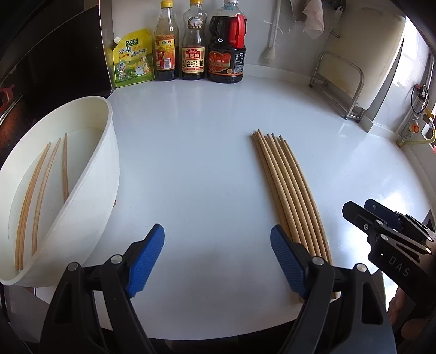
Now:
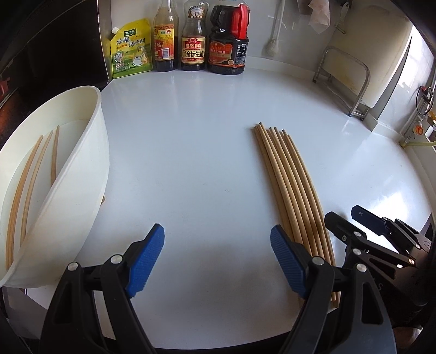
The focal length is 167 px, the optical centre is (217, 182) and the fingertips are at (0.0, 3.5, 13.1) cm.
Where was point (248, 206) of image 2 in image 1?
[248, 209]
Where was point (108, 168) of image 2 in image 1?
[119, 174]
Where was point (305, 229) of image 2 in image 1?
[302, 230]
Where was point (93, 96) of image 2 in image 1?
[102, 107]
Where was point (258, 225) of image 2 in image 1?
[257, 226]
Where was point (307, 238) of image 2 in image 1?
[305, 239]
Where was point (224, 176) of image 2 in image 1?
[225, 181]
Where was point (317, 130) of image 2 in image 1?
[313, 134]
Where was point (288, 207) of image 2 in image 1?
[285, 209]
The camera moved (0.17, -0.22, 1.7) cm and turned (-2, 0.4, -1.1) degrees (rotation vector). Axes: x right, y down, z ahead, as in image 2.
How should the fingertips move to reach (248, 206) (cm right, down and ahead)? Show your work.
Match in image 1: (248, 209)
Lens distortion: small
Corrected for the turn = (248, 209) rotated by (2, -0.4, 1.1) degrees = (246, 204)
Parallax in x = 246 − 248 = -2 px, too small to triangulate
Depth by eye ≈ 16.4 cm
Right of the camera = (x − centre x) × depth ÷ focal length = (248 − 217) × 16.4 ÷ 167 = 3.0 cm
Down from the camera = (y − centre y) × depth ÷ focal length = (206 − 182) × 16.4 ÷ 167 = 2.4 cm
From the fingertips = (right, down, depth) − fingertips = (3.0, 2.4, 16.4) − (0.0, 3.5, 13.1) = (3.0, -1.1, 3.3) cm
Between the fingers? no
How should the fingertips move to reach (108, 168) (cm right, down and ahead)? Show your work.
Match in image 1: (119, 174)
Lens distortion: too large to triangulate
Depth by eye ≈ 15.8 cm
Right of the camera ≈ -12.3 cm
Down from the camera ≈ -1.6 cm
From the fingertips = (right, down, depth) − fingertips = (-12.3, -1.6, 15.8) − (0.0, 3.5, 13.1) = (-12.3, -5.1, 2.7) cm
Between the fingers? no
